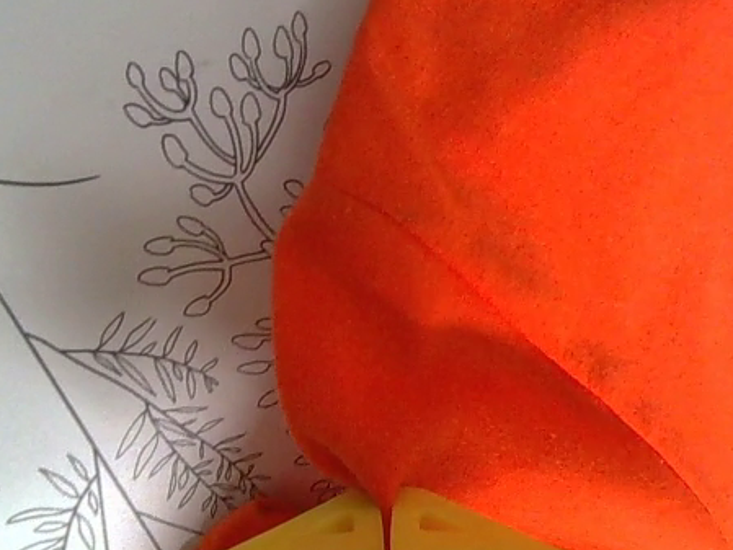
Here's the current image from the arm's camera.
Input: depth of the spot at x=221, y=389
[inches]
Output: 4.7 in
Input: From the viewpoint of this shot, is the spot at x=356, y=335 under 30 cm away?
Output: yes
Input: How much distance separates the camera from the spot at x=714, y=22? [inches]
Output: 5.4 in
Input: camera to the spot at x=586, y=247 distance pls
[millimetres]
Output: 137 mm
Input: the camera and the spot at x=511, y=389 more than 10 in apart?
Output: no
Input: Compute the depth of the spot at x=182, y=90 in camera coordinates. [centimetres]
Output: 10.6 cm
